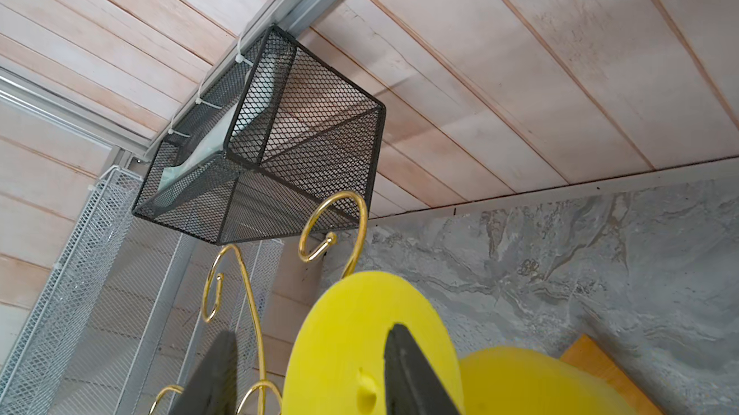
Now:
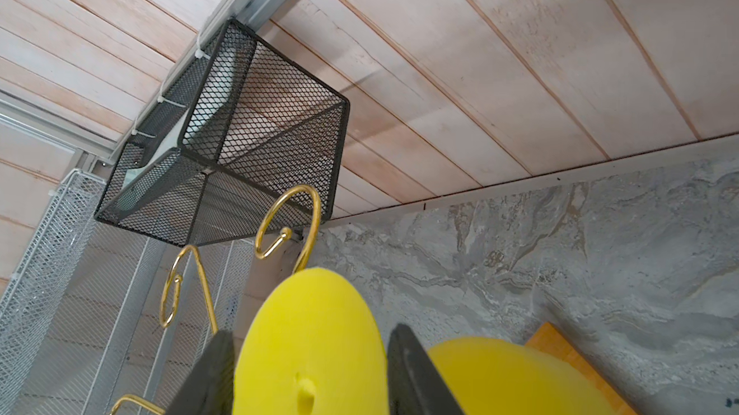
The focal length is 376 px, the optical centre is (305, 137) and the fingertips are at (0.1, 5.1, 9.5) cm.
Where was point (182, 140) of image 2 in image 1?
[228, 144]
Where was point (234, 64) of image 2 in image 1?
[275, 69]
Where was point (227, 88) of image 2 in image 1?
[269, 93]
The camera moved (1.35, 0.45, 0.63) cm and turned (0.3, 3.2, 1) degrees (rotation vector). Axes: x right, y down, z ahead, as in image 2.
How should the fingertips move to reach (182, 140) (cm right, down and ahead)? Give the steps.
Same point in image 1: (228, 144)
Lens distortion: small
Corrected for the turn = (228, 144) rotated by (-0.3, -3.2, -1) degrees = (206, 148)
Shift in x = 206 - 182 = 24 px
Pixels from centre = 206 - 305 = -99 px
Depth = (focal length * move right - pixels from centre * move ahead) / shift = (376 * 1.35 - (-99) * 0.63) / 24 = (507.6 - (-62.37)) / 24 = 569.97 / 24 = 23.7 cm
Right of the camera = (x - centre x) * depth / focal length = (182 - 305) * 23.7 / 376 = -7.8 cm
Down from the camera = (y - centre y) * depth / focal length = (140 - 137) * 23.7 / 376 = 0.2 cm
Offset = (right, down, depth) - fingertips = (-7.8, 0.2, 23.7) - (0.1, 5.1, 9.5) = (-7.9, -4.9, 14.2) cm
Would closing now pinch that exact spot? no
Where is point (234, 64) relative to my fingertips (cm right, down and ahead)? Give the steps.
Same point in image 1: (275, 69)
Lens distortion: small
Corrected for the turn = (275, 69) rotated by (-0.3, -3.2, -1) degrees = (253, 71)
Shift in x = 253 - 234 = 19 px
Pixels from centre = 253 - 305 = -52 px
Depth = (focal length * move right - pixels from centre * move ahead) / shift = (376 * 1.35 - (-52) * 0.63) / 19 = (507.6 - (-32.76)) / 19 = 540.36 / 19 = 28.4 cm
Right of the camera ~ -5.4 cm
Down from the camera ~ -5.2 cm
Offset = (right, down, depth) - fingertips = (-5.4, -5.2, 28.4) - (0.1, 5.1, 9.5) = (-5.5, -10.3, 18.9) cm
Would closing now pinch that exact spot? no
